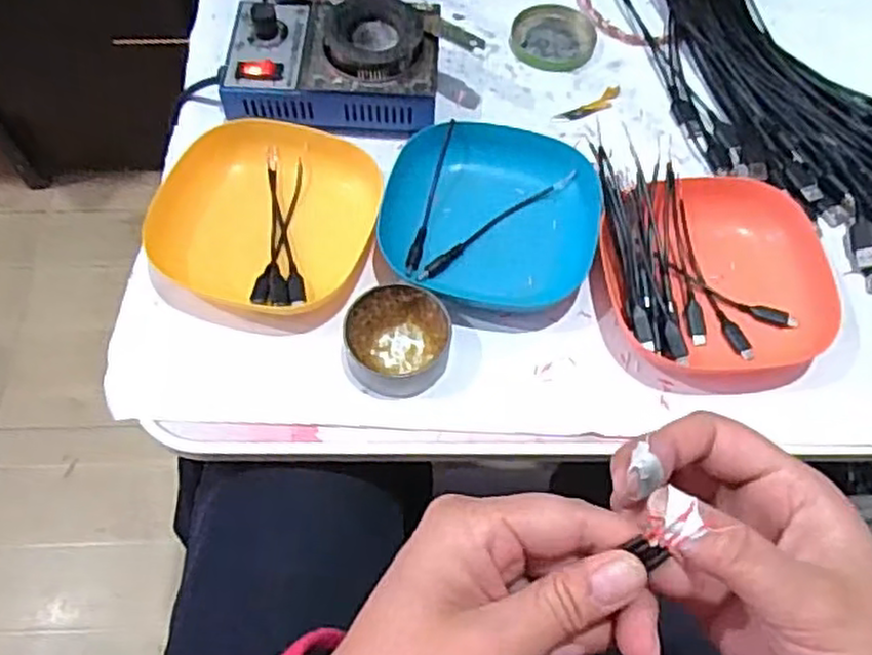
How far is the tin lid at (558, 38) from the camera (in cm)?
60.2
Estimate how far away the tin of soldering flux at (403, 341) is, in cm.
45.9
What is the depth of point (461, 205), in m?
0.488
